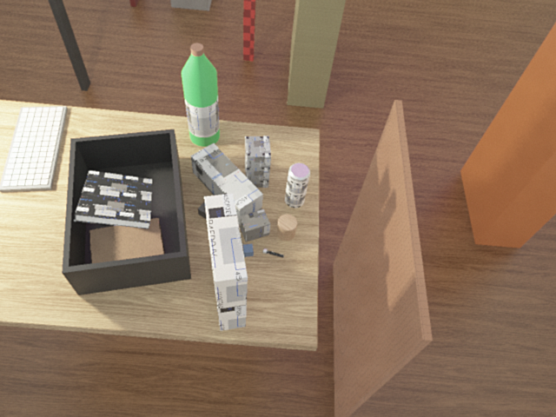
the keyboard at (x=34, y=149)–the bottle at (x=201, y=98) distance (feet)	1.6
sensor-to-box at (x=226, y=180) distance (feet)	3.9
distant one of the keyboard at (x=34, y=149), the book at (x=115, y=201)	keyboard
